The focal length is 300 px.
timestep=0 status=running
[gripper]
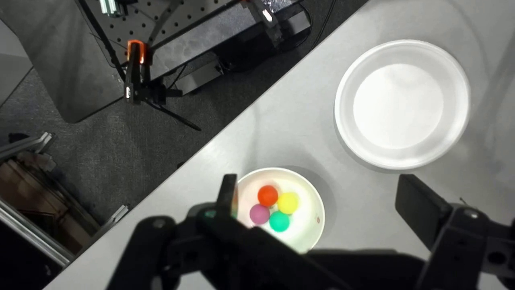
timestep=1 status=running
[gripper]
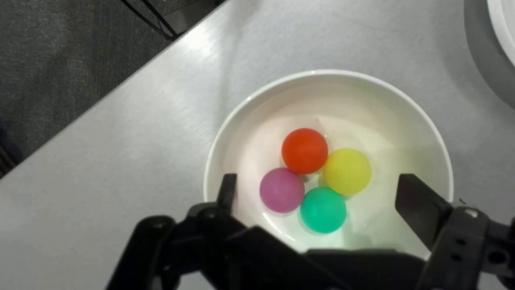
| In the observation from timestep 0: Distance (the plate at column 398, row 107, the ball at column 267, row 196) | 29 centimetres. |
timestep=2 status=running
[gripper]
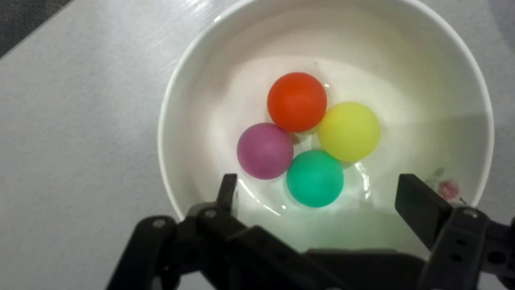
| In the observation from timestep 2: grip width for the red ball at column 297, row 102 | 4 centimetres. |
